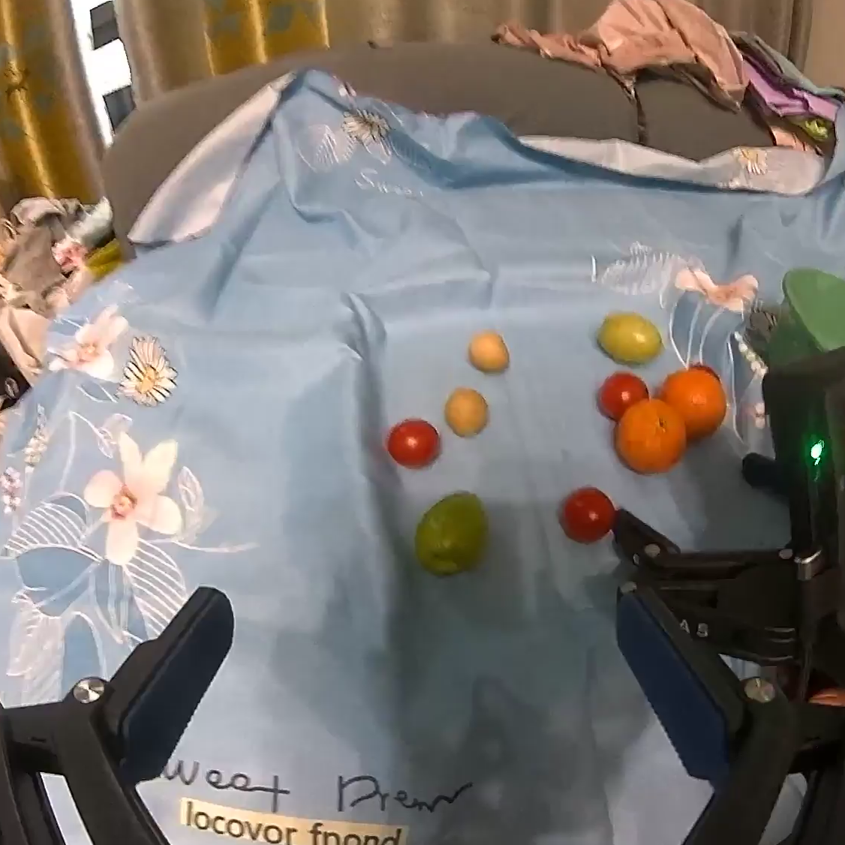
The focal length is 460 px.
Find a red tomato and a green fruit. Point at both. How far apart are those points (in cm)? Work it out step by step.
Red tomato: at (588, 514), depth ≈ 21.8 cm
Green fruit: at (451, 534), depth ≈ 20.5 cm
Gap in the image plane ≈ 6.9 cm
Depth gap = 21.8 - 20.5 = 1.3 cm
Straight-line distance = √(gap in the image plane² + depth gap²) = √(6.9² + 1.3²) = 7.0 cm
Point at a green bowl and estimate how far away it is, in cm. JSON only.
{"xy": [813, 321], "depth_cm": 22.0}
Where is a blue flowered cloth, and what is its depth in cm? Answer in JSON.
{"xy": [451, 758], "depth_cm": 15.8}
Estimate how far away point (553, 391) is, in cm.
29.4
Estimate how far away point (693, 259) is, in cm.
38.3
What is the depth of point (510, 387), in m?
0.296
